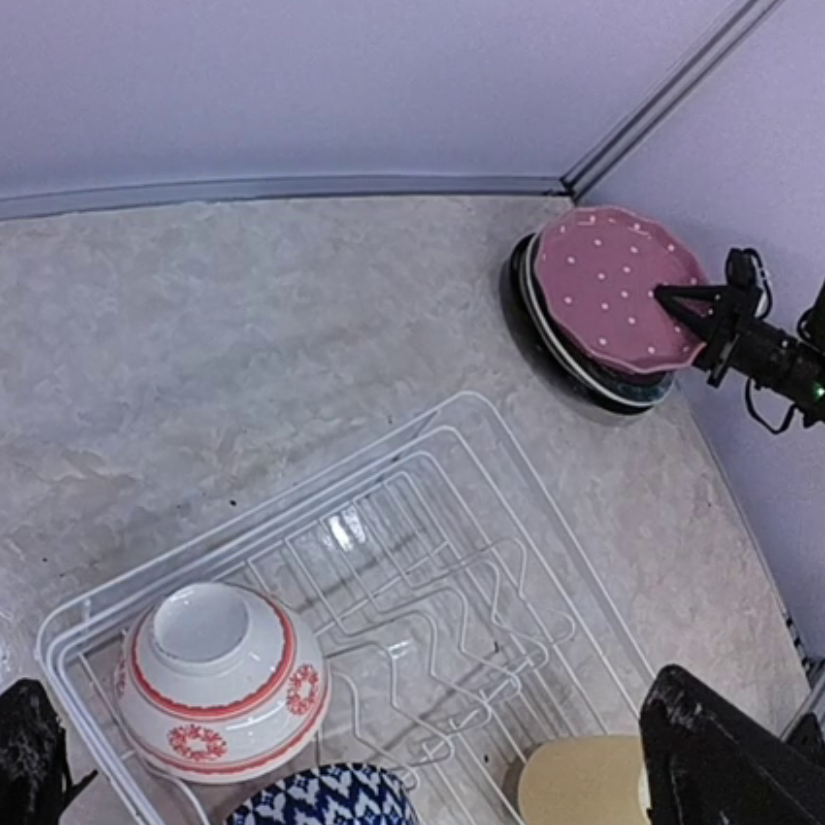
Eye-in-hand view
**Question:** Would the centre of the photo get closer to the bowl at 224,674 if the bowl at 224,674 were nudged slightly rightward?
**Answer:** Yes

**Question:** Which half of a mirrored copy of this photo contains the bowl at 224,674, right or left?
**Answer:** Right

